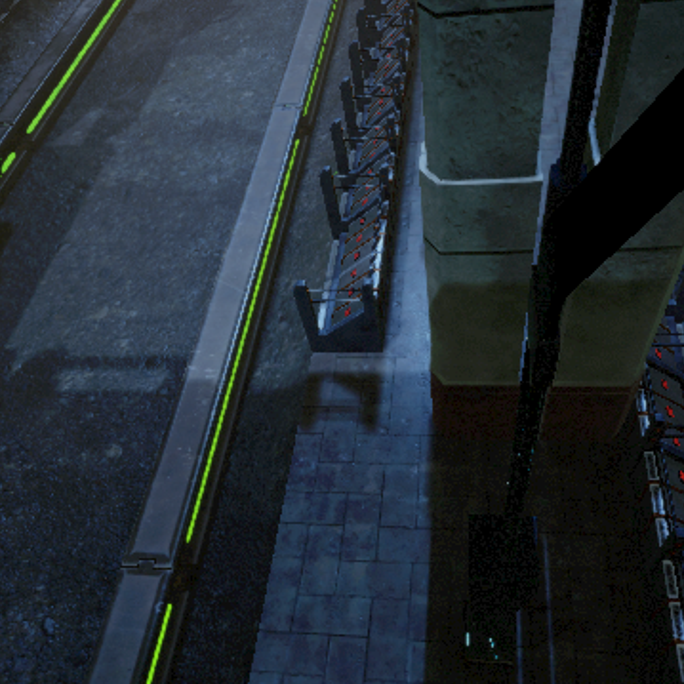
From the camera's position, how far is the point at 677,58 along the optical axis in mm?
3837

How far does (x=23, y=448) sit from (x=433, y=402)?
674 centimetres

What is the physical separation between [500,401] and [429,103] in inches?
131

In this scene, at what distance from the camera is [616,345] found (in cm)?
570

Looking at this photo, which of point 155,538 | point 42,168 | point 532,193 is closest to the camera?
point 532,193

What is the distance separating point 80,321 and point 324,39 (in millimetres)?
9775

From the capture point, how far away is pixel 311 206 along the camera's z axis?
12386mm

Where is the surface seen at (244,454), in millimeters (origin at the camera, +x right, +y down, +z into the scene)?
(-1407, 1700, 8937)

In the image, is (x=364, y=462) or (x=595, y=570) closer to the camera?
(x=595, y=570)

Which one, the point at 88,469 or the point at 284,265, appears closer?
the point at 88,469

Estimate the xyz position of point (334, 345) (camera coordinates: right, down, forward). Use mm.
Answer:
(-79, 105, 8505)

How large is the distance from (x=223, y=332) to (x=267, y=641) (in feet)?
16.3

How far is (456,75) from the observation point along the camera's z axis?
162 inches

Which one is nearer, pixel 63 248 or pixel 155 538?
pixel 155 538

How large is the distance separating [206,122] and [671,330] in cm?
1165

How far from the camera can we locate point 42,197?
14.4 meters

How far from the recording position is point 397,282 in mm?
9334

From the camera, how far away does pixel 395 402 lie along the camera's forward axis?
7900 millimetres

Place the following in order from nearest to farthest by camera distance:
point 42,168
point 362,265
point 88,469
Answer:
point 362,265 → point 88,469 → point 42,168

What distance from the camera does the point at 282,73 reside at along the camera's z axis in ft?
48.5

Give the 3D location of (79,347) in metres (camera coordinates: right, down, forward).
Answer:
(-4.57, 0.19, 11.12)

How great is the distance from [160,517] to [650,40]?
23.1ft

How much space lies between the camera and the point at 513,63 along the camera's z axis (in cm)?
402
